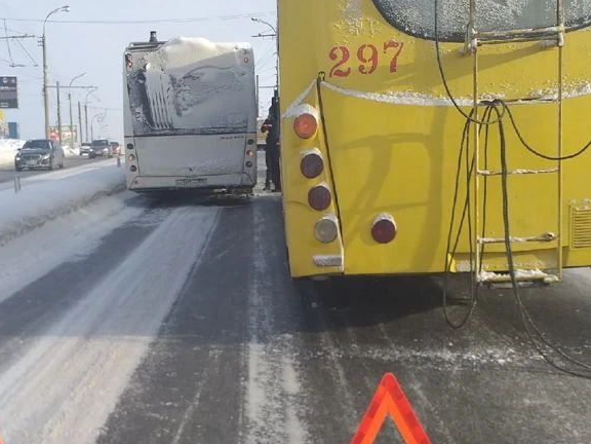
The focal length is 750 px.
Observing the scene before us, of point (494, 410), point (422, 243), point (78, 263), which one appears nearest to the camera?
point (494, 410)

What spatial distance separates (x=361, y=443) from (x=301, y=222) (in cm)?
232

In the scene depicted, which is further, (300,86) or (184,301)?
(184,301)

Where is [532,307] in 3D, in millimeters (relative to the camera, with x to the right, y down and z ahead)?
(2175, 794, 7221)

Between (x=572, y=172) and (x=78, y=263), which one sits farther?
(x=78, y=263)

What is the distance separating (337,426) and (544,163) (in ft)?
7.76

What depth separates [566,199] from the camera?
5.40 meters

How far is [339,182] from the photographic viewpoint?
5.41 m

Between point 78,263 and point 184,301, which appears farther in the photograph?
point 78,263

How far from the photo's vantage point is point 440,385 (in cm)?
503

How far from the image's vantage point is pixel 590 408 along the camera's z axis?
466cm

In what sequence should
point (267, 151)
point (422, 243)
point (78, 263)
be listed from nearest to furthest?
point (422, 243) < point (78, 263) < point (267, 151)

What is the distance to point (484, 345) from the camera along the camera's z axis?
19.7 feet

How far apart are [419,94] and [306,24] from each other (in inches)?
36.8

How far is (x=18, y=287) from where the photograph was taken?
8.24m

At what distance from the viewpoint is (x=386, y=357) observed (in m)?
5.70

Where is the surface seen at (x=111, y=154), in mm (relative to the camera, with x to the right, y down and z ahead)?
(-18015, -6594, 72152)

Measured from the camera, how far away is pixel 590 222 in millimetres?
5415

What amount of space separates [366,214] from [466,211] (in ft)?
2.24

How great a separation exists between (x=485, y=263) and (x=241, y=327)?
2.23 meters

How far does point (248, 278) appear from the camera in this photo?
8864 mm

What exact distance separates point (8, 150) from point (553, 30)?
59176 millimetres

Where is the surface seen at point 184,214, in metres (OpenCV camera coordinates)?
(-2.42, -0.17, 16.16)
